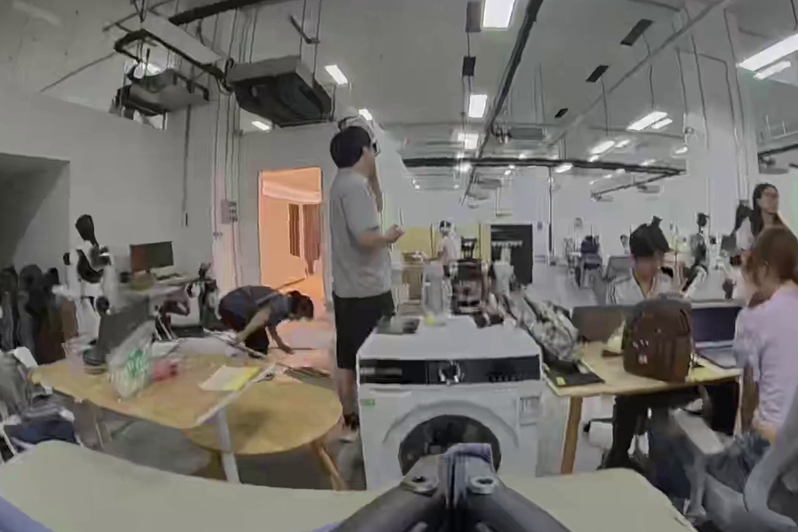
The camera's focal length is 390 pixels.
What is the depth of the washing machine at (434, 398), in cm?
123.5
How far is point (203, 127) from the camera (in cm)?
500.5
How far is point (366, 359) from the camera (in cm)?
119.3
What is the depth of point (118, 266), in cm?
390.6
